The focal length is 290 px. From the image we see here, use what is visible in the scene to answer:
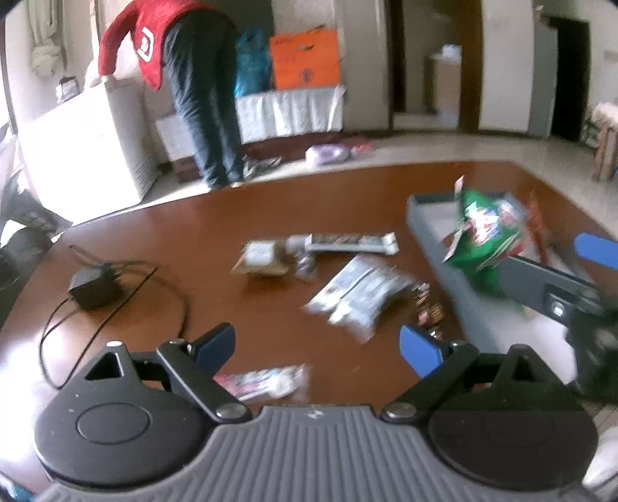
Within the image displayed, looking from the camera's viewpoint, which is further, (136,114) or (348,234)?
(136,114)

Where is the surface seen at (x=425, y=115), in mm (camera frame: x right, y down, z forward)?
(1318, -1657, 2842)

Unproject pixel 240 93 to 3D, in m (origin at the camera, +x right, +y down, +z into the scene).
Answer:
(-0.448, -1.036, 1.544)

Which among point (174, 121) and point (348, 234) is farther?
point (174, 121)

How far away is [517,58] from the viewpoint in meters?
1.75

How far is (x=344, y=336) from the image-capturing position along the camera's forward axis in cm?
26.3

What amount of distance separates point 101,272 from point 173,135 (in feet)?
5.31

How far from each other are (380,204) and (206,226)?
0.29 m

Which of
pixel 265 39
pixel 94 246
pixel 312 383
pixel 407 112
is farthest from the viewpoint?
pixel 407 112

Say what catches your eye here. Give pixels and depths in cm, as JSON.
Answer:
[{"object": "tan packet", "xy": [263, 256], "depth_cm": 32.1}, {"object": "grey tray", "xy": [428, 232], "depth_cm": 30.7}, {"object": "silver packet", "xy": [359, 293], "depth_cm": 26.6}, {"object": "black power adapter", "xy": [93, 288], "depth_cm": 30.3}, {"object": "pink-white packet", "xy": [266, 380], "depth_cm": 22.6}, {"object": "green snack bag", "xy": [488, 235], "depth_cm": 22.5}]

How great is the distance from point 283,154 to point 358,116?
0.75 metres

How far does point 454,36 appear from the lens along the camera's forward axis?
248.2cm

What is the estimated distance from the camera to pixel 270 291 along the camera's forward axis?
1.061ft

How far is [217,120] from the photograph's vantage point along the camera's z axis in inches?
48.26

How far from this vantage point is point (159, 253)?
40.6 centimetres

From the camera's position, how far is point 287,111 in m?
1.61

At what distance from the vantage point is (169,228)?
18.23 inches

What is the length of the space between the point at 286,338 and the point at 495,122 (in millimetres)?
3039
